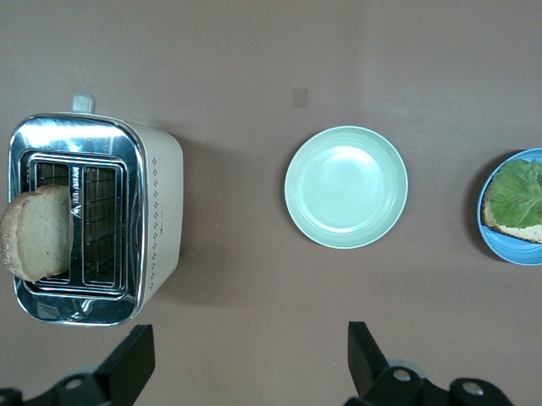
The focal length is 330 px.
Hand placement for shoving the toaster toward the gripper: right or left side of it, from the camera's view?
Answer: left
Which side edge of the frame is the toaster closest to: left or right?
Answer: left
